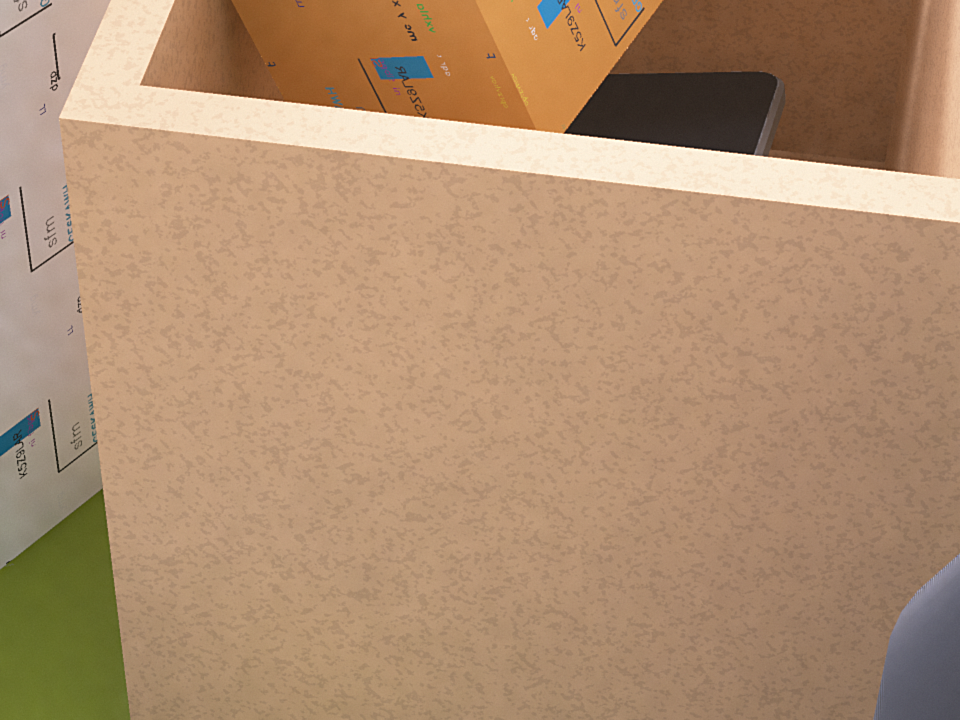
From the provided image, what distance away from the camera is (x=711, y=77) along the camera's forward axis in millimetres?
828

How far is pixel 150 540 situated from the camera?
622 mm

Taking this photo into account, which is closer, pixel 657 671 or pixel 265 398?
pixel 265 398

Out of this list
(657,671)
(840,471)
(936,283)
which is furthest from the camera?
(657,671)

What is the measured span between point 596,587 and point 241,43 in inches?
6.37

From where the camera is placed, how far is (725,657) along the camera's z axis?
0.62 m

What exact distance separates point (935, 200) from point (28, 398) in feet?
0.95

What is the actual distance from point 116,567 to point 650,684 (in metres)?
0.13

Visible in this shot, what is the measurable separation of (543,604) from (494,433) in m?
0.06

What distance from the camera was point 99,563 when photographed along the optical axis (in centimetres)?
73.8

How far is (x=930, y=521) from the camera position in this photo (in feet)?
1.89

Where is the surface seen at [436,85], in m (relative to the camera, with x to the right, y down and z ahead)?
(-0.010, -0.063, 0.593)

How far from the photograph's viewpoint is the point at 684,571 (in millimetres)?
600

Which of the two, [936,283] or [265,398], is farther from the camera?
[265,398]

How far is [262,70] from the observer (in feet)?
2.20

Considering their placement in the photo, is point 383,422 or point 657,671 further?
point 657,671

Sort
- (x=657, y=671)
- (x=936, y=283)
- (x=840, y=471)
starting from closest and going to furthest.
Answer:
(x=936, y=283), (x=840, y=471), (x=657, y=671)

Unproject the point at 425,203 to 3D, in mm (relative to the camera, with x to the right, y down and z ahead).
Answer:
(-11, -32, 535)

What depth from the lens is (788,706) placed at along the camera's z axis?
628 mm

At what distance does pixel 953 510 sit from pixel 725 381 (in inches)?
2.43

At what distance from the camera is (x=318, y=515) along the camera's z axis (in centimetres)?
60.7

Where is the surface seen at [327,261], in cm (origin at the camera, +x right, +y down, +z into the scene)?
(-3.3, -2.1, 55.0)

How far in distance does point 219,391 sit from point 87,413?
16.0 cm
